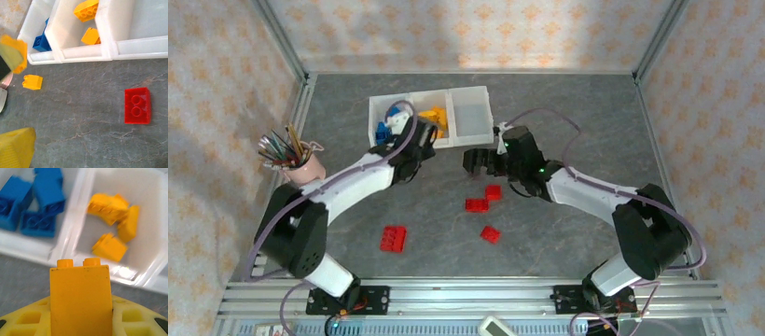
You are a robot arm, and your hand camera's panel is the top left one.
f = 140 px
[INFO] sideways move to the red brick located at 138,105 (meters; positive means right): 0.045
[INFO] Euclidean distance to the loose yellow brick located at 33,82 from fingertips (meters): 0.300
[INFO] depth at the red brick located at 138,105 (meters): 0.184
